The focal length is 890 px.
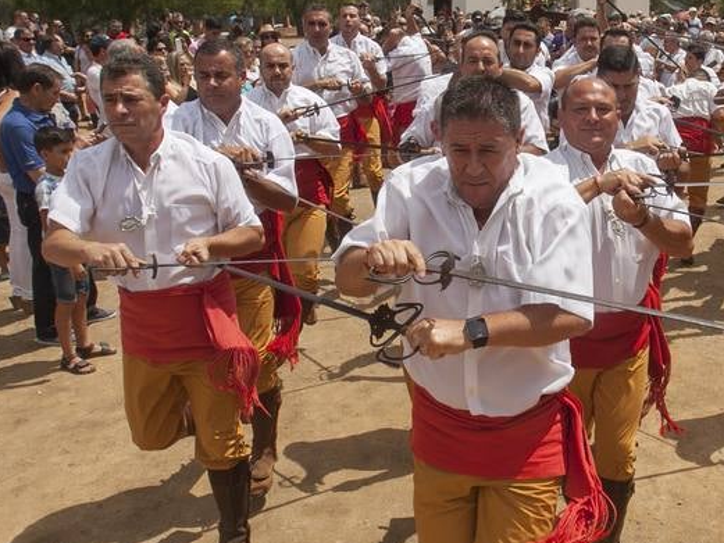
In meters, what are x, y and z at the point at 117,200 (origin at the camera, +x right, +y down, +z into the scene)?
(-1.01, -0.31, 4.17)

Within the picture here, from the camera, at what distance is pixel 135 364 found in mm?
4271

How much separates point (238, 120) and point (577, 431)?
11.8ft

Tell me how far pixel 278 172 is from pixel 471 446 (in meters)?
3.40

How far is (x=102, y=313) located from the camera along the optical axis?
29.0 feet

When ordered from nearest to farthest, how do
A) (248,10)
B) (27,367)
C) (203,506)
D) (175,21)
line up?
(203,506)
(27,367)
(175,21)
(248,10)

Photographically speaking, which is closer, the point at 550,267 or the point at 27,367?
the point at 550,267

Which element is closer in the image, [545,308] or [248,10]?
[545,308]

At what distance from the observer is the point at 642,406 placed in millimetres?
3962

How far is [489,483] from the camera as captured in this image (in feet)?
9.87

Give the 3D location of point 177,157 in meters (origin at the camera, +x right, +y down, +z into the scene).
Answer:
(-0.77, -0.51, 4.20)

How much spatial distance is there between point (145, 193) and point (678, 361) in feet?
14.1

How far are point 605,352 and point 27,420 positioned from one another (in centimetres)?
433

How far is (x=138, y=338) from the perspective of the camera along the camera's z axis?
4199 mm

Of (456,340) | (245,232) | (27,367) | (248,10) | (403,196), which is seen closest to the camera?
(456,340)

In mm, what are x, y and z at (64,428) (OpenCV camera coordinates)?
(-1859, 1021, 6399)

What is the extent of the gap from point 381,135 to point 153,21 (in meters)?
24.9

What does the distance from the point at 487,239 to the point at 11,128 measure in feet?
18.3

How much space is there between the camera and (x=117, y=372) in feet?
23.9

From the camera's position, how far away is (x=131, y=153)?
421 cm

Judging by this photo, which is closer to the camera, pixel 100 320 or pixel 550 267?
pixel 550 267

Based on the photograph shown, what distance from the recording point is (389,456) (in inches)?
221

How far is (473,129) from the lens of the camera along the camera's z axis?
2.80 metres
